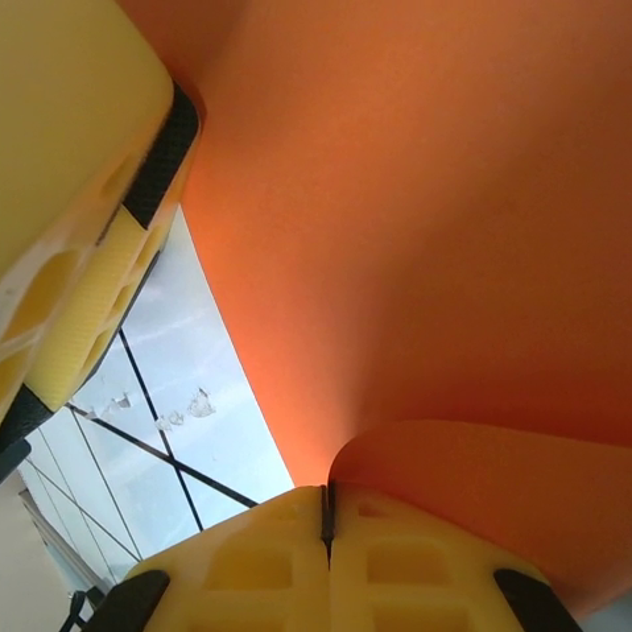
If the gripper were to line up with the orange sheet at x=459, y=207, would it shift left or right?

right

